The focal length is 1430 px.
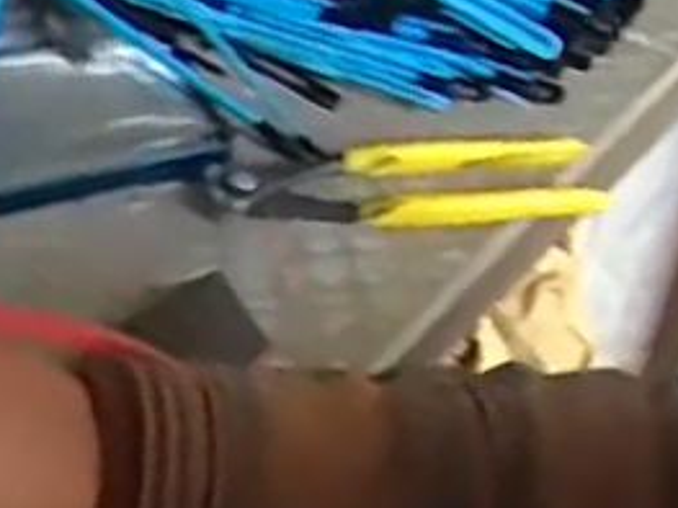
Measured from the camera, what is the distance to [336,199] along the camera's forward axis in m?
0.59

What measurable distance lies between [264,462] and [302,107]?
34.0cm

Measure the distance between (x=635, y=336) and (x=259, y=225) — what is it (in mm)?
623

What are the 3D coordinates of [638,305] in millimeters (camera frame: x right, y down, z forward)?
(233, 40, 1119)

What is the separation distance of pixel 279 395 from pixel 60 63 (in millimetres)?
334

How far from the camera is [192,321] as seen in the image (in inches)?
21.11

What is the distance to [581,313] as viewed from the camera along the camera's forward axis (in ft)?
3.62

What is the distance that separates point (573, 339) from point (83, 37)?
0.56 meters

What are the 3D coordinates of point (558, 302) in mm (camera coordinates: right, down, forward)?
(167, 37, 1090)

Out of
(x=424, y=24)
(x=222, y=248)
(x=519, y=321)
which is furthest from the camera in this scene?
(x=519, y=321)

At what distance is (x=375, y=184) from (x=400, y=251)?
35 millimetres

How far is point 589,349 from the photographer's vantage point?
3.682 feet

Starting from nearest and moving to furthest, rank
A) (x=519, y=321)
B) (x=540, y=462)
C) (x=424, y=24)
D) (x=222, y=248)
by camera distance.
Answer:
(x=540, y=462) → (x=222, y=248) → (x=424, y=24) → (x=519, y=321)

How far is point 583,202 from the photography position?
0.60 metres

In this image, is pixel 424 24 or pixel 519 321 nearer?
pixel 424 24

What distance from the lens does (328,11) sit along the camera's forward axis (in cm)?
64.6

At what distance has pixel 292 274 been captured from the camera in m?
0.56

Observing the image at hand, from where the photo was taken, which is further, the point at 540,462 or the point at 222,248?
the point at 222,248

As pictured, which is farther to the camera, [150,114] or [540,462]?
[150,114]

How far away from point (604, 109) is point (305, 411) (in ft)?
1.16

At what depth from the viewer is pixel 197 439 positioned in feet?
1.05

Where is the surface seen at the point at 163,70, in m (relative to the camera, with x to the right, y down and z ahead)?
(-0.078, -0.081, 0.637)

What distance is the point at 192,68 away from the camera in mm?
638
